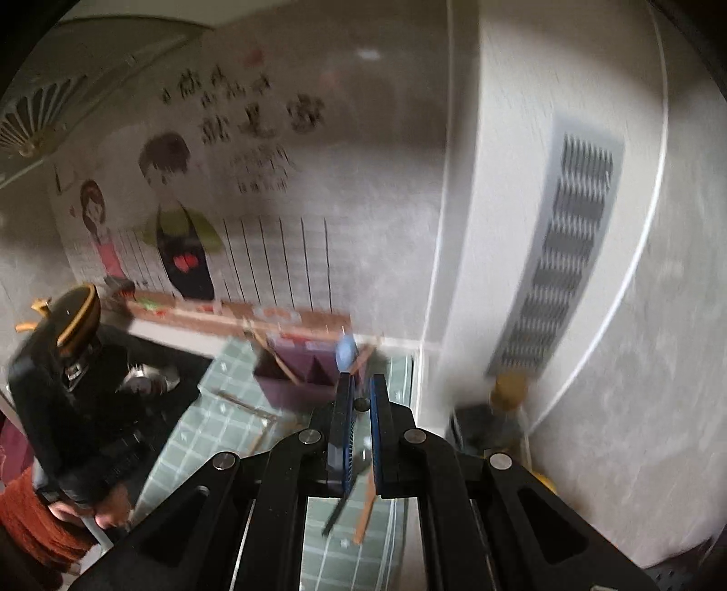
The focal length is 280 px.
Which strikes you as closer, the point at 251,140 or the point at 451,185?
the point at 451,185

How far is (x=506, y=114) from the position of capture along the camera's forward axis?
0.148 meters

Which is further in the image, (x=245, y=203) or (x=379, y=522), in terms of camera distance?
(x=245, y=203)

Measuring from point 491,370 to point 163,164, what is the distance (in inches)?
26.31

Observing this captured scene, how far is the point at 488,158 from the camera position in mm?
174

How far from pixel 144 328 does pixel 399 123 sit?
87.0 centimetres

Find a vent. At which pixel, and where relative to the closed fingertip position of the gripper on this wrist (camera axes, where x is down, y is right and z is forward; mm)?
(568, 255), offset (-86, 188, 73)

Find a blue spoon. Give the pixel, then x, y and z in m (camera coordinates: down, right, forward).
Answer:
(344, 353), at (0.074, -0.031, 0.474)

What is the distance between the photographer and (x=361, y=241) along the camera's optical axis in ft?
1.481

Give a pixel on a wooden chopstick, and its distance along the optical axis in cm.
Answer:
(366, 509), 35.3 cm

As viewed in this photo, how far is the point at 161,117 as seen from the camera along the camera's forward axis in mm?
334

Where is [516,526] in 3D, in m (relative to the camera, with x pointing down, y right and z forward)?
(0.048, 0.034, 0.041)

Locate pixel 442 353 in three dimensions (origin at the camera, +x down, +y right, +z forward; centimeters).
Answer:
(4.9, 9.0, 30.4)

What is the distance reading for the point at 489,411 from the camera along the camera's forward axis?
280 millimetres

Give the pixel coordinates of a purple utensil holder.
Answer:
(296, 378)

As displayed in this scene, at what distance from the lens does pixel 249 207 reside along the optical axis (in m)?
0.442

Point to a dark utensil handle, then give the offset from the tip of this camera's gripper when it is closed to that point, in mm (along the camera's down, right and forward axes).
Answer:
[339, 512], offset (279, -38, 224)

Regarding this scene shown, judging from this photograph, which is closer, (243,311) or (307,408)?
(307,408)

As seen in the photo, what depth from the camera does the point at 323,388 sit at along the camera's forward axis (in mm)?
430

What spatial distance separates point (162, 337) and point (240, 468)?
79.7 centimetres

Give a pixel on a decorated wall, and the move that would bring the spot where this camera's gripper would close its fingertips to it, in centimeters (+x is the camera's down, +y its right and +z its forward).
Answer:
(250, 182), offset (-25.1, -19.0, 28.2)

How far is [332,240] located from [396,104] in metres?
0.244

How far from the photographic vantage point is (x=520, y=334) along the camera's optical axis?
0.876 ft
